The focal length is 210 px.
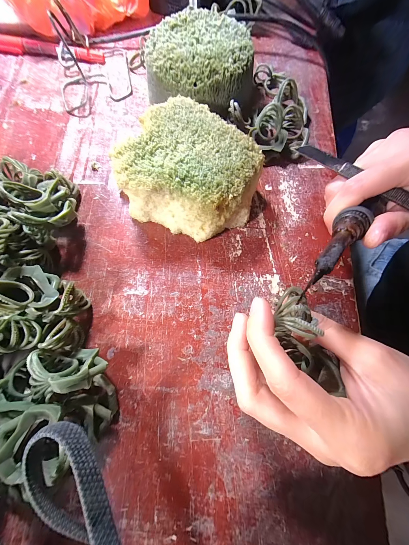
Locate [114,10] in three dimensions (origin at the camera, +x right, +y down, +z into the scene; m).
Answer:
(-0.105, -0.308, 0.242)

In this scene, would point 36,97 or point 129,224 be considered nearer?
point 129,224

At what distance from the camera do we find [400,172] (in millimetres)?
128

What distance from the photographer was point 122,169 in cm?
15.2

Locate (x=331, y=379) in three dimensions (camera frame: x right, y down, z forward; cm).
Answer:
(7.1, 6.0, 11.5)

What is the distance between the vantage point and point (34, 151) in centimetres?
20.7

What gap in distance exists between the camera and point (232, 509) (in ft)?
0.424

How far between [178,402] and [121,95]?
0.313m

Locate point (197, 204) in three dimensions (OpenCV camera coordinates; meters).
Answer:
(-0.005, -0.051, 0.153)

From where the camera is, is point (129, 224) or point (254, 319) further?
point (129, 224)

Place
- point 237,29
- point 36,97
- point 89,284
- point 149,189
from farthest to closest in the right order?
point 36,97, point 237,29, point 89,284, point 149,189

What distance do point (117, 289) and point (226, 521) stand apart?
0.170m

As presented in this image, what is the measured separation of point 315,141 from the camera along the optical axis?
21.5 cm

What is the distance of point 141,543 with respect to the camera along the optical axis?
124 millimetres

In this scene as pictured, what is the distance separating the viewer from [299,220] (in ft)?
0.620

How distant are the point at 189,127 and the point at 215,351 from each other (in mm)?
178

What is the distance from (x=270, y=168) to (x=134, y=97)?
0.173m

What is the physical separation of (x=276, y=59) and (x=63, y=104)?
254 millimetres

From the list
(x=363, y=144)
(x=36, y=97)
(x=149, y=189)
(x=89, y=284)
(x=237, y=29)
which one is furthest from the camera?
(x=363, y=144)

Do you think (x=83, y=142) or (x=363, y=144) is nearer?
(x=83, y=142)

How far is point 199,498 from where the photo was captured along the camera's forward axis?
0.131 meters

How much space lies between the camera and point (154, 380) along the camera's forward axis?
0.492ft

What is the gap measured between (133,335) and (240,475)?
117mm
